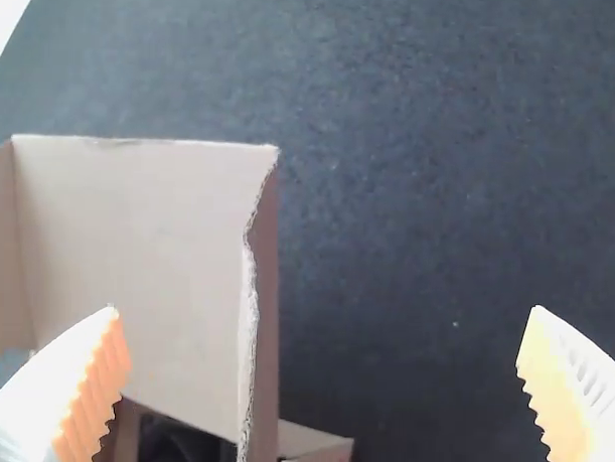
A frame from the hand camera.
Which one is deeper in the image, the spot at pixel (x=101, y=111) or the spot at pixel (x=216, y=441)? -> the spot at pixel (x=101, y=111)
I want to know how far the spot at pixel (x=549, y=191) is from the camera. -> roughly 0.293 meters
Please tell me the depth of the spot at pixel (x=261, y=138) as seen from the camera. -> roughly 0.372 meters
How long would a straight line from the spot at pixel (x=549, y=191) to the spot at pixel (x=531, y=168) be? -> roughly 0.018 meters
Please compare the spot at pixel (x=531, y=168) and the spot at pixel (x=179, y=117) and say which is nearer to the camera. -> the spot at pixel (x=531, y=168)
